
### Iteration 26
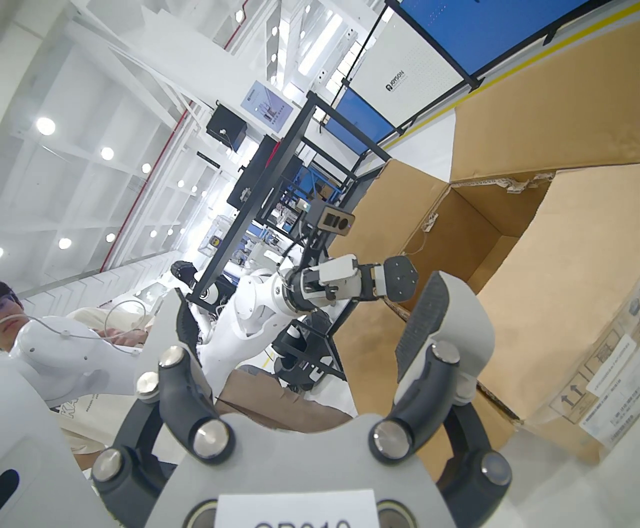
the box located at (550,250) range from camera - 21 centimeters
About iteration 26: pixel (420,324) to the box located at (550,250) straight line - 22 centimeters

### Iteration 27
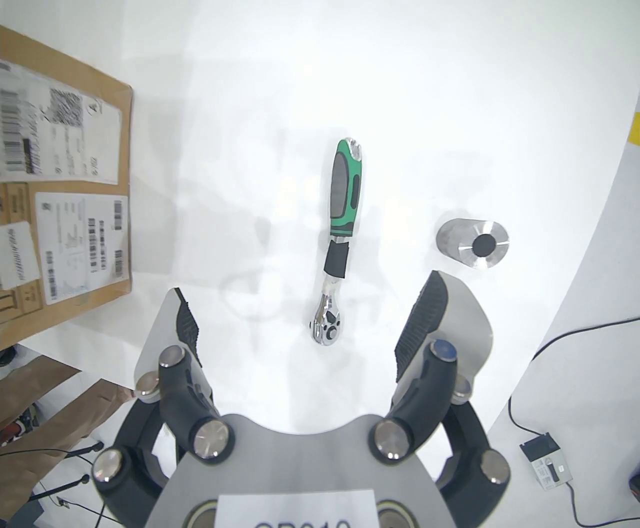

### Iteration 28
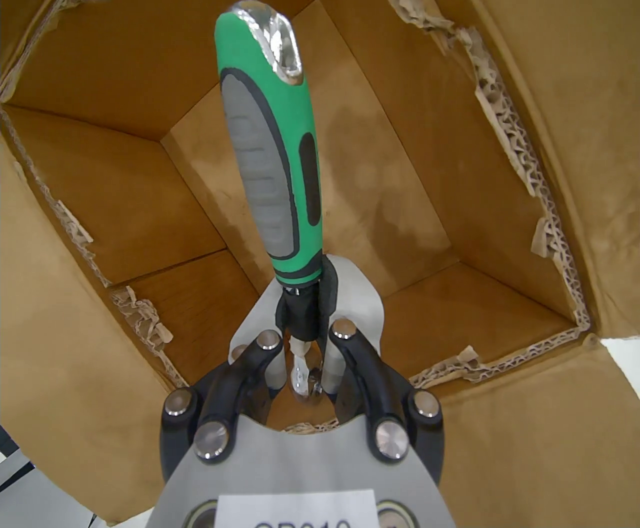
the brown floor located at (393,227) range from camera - 25 centimeters
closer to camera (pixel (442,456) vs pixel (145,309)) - Pixel (442,456)

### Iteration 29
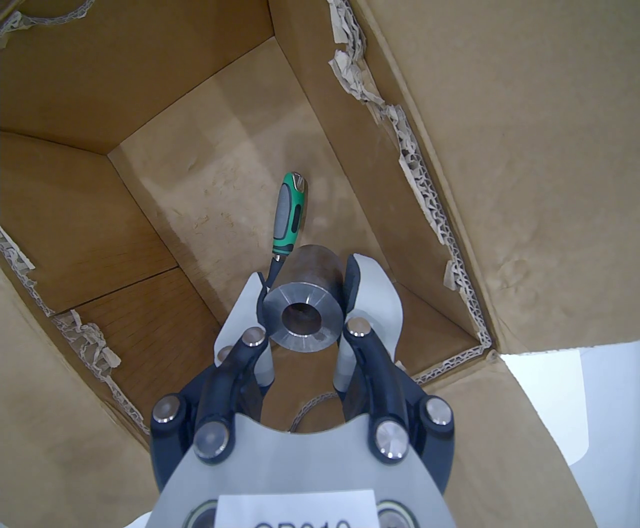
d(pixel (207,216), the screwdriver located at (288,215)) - 10 centimeters
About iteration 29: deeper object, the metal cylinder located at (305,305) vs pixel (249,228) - Pixel (249,228)

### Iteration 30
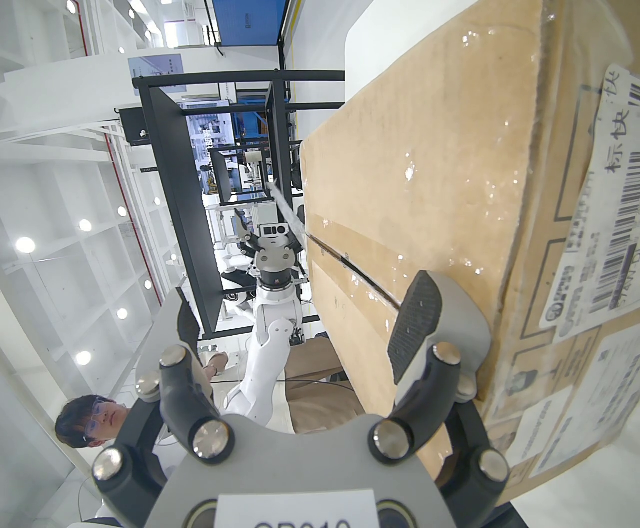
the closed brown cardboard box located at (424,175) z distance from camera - 9 centimeters

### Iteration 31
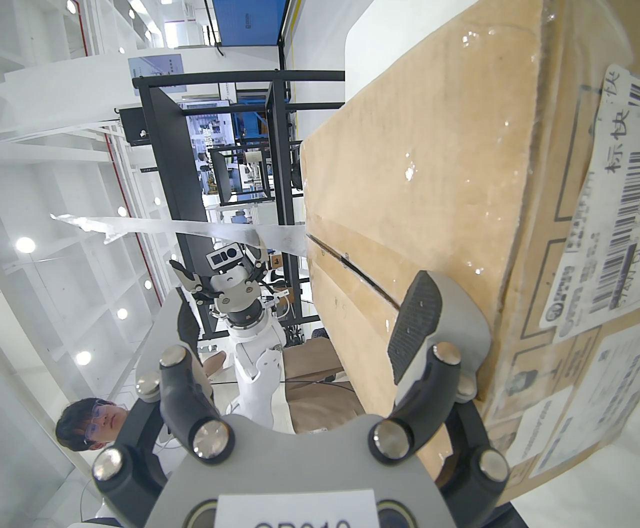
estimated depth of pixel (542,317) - 7 centimeters
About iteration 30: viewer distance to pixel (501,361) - 8 centimeters
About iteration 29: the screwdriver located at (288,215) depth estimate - 24 centimeters
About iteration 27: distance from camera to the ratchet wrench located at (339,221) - 23 centimeters
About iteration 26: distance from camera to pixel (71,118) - 300 centimeters
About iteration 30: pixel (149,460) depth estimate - 6 centimeters
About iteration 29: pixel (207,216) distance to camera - 27 centimeters
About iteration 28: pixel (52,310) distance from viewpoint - 14 centimeters
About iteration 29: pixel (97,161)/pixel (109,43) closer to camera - Pixel (109,43)
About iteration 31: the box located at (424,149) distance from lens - 9 centimeters
